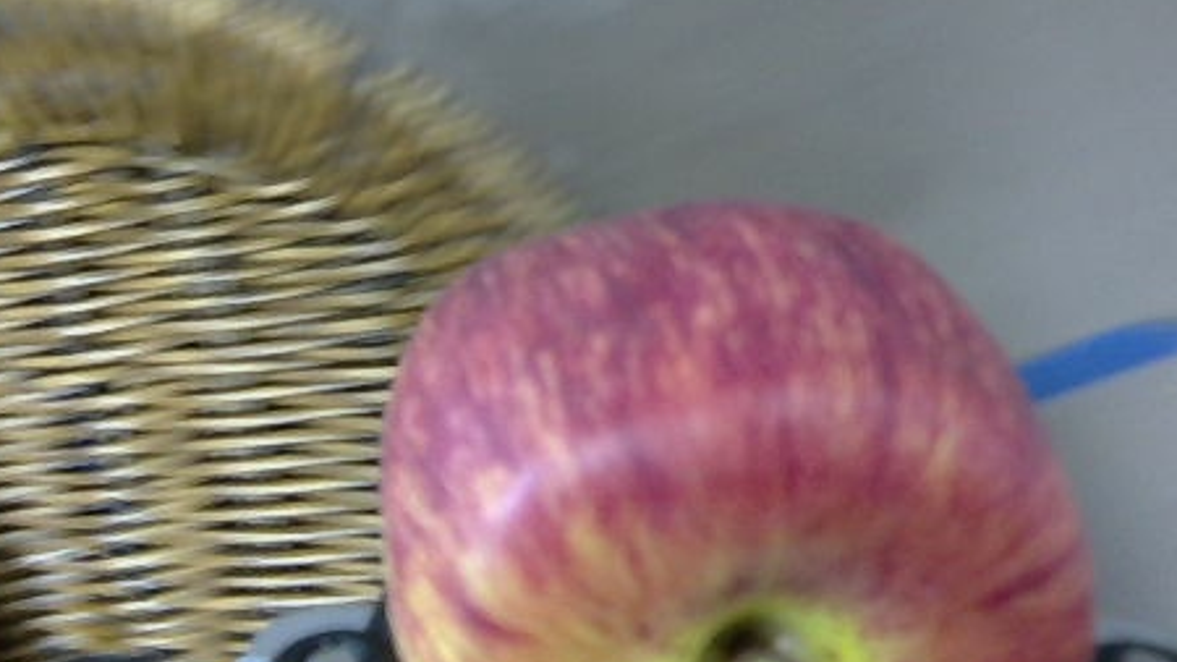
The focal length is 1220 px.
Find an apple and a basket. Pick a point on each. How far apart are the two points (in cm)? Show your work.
Apple: pixel (733, 516), depth ≈ 9.9 cm
Basket: pixel (87, 244), depth ≈ 21.8 cm
Offset across the image ≈ 10.0 cm
Depth offset = 21.8 − 9.9 = 11.9 cm
Total distance = √(offset across the image² + depth offset²) = √(10.0² + 11.9²) = 15.5 cm
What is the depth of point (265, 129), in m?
0.210
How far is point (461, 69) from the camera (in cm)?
21.1
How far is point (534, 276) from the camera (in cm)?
11.6
